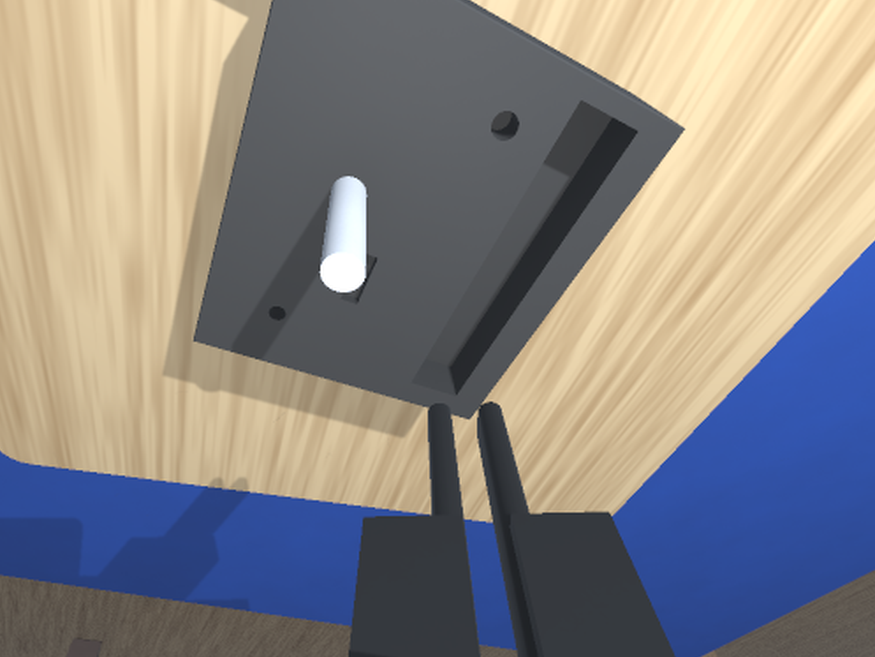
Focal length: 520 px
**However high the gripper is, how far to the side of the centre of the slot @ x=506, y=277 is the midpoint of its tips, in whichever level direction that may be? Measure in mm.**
32 millimetres

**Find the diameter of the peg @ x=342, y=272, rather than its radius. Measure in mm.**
11 millimetres

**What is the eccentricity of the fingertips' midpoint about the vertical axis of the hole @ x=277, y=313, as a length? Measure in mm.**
64 millimetres

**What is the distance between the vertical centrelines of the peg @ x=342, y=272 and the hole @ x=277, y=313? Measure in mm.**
55 millimetres

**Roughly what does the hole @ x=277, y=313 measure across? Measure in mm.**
6 millimetres

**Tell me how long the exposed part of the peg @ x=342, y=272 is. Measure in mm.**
50 millimetres

